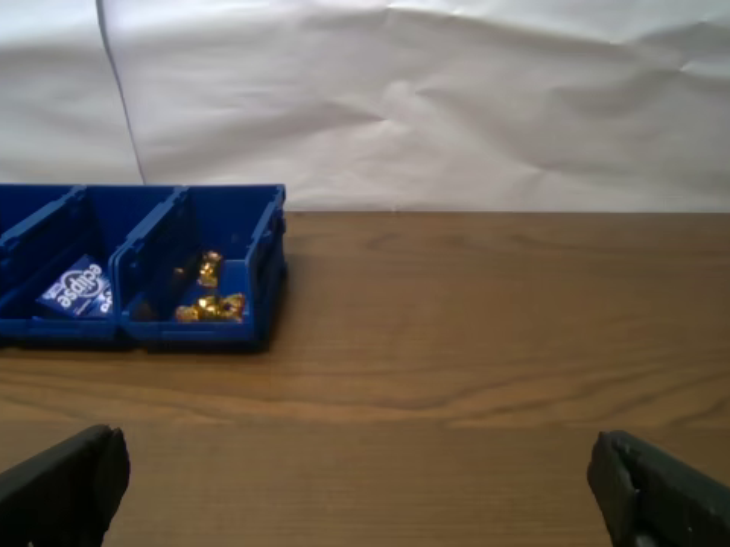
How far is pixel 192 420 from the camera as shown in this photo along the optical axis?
1.072 ft

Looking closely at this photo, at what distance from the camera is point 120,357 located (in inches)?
15.09

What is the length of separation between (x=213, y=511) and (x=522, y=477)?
175mm

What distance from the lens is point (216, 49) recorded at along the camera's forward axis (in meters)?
0.530

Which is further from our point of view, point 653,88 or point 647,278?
point 653,88

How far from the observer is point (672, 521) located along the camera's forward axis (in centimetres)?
7.7

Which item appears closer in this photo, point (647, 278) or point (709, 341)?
point (709, 341)

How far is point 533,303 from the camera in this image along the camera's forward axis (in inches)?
17.51

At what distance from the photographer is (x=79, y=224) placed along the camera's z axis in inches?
18.27

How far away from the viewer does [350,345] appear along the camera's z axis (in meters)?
0.394

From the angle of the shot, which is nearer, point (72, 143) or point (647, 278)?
point (647, 278)

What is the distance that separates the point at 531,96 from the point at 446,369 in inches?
13.69

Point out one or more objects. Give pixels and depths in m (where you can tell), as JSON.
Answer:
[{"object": "tray", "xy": [260, 213]}, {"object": "blue candy", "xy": [73, 284], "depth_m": 0.413}, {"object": "gold candies", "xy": [210, 303], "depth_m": 0.416}, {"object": "white paper backdrop", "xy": [490, 91], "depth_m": 0.551}]

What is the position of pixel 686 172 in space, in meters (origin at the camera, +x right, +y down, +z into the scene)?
(0.385, -0.121, 0.594)

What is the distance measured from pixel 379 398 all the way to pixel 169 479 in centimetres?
14.0

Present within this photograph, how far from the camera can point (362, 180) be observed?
606 mm

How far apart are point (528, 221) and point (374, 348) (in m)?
0.306

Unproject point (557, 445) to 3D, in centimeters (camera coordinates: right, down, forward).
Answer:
(11.9, 10.7, 30.7)
